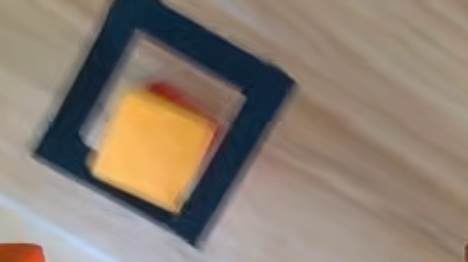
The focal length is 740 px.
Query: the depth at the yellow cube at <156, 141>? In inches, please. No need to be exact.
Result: About 12in.
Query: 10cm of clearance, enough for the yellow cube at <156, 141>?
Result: Yes
